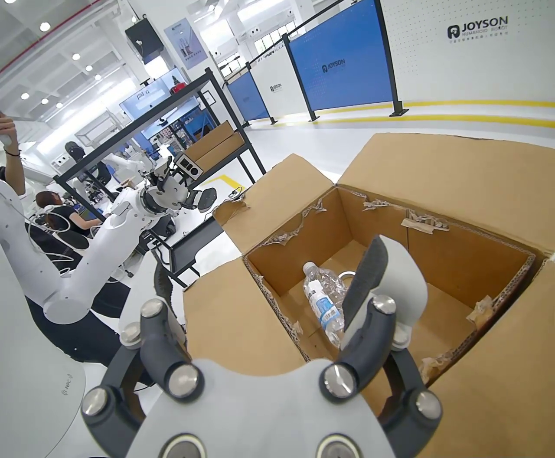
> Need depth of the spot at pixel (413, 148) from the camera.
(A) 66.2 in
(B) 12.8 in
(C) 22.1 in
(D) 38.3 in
B
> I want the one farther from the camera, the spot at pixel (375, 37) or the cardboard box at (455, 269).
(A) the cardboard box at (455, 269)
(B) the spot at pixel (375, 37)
B
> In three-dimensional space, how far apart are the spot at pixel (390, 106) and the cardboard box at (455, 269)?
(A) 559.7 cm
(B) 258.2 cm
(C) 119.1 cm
B
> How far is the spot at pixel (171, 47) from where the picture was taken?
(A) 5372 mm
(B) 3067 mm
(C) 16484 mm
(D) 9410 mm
B
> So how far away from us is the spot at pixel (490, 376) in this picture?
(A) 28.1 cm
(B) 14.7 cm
B
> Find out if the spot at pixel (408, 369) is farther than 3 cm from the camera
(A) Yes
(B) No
A
